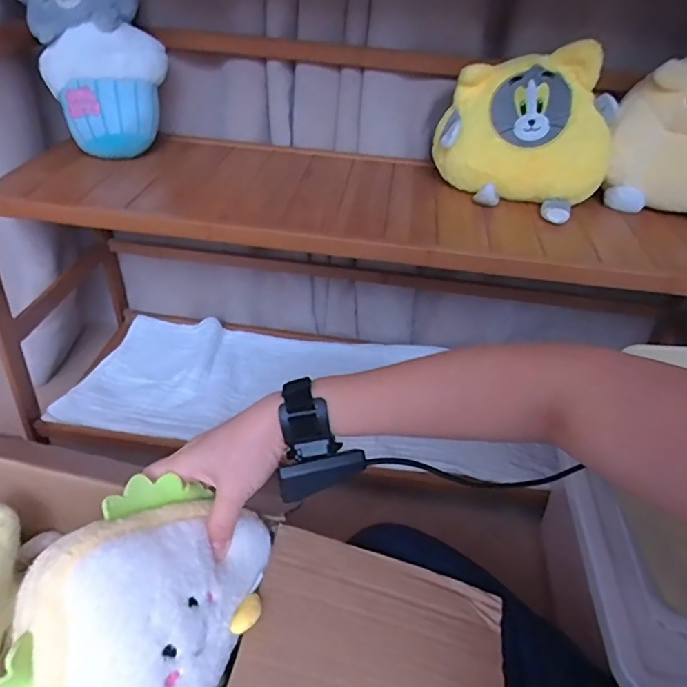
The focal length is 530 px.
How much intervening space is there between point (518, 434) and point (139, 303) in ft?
2.80

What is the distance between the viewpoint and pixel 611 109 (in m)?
0.68

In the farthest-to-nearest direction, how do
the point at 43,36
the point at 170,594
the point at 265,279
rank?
the point at 265,279 → the point at 43,36 → the point at 170,594

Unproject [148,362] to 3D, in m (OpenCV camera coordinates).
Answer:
(-0.341, 0.033, 0.926)

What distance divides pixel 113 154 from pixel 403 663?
26.75 inches

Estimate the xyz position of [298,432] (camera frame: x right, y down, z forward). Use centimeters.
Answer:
(-3.4, 6.7, 39.8)

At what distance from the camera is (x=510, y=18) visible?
0.77 m

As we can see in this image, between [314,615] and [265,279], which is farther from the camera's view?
[265,279]

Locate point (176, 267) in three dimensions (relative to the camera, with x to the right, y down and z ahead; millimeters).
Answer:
(-312, -141, 992)

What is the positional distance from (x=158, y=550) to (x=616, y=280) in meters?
0.52

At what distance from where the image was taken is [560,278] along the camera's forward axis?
0.58m

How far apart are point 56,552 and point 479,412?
29.2 centimetres

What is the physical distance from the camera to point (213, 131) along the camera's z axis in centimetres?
82.4

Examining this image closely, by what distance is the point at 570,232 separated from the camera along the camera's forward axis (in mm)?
668

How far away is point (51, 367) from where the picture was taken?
3.136 ft

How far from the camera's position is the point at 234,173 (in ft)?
2.40

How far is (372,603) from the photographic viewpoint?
42.5cm

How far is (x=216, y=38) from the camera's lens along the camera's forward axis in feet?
2.44

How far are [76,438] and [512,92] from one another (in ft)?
2.59

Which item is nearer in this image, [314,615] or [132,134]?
[314,615]

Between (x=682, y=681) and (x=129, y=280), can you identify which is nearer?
(x=682, y=681)

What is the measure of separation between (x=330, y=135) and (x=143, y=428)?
0.53 m

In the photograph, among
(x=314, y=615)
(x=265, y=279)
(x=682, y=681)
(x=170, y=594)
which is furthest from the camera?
(x=265, y=279)
